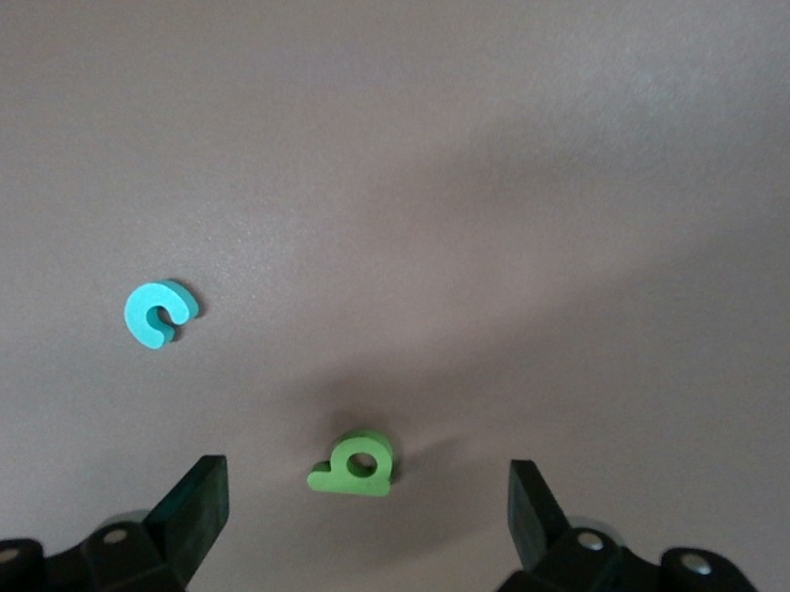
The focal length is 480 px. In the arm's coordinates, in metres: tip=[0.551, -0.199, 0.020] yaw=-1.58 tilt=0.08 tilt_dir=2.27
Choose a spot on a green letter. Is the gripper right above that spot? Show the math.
Green letter: at (356, 466)
Going straight down, the gripper lands at: (374, 457)
Gap right in the picture ~ -0.008 m
Gap up in the picture ~ -0.007 m
Picture right, in the arm's axes = (cos(yaw), sin(yaw)) = (cos(-1.58), sin(-1.58)) = (-0.009, -1.000)
Picture up, in the arm's axes = (-sin(yaw), cos(yaw)) = (1.000, -0.009)
Move = gap right * picture right + gap up * picture up = -0.008 * (-0.009, -1.000) + (-0.007) * (1.000, -0.009) = (-0.007, 0.008) m
New position = tip + move = (0.551, -0.199) + (-0.007, 0.008) = (0.544, -0.191) m
Length of the move = sqrt((-0.007)**2 + 0.008**2) = 0.011 m
Lined up (within 0.02 m)? 0.011 < 0.02, so yes
